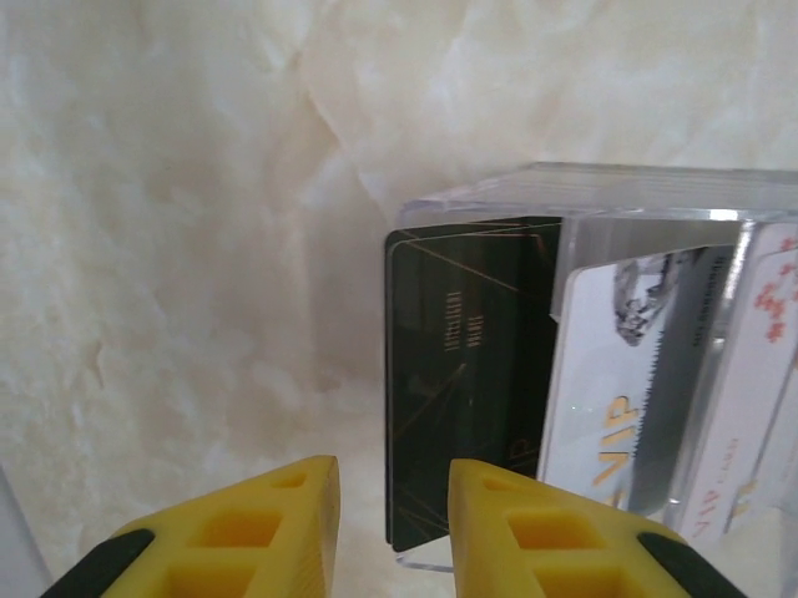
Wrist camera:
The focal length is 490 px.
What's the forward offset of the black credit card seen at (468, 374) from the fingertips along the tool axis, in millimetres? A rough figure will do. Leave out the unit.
28
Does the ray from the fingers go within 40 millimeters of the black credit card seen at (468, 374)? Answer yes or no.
Yes.
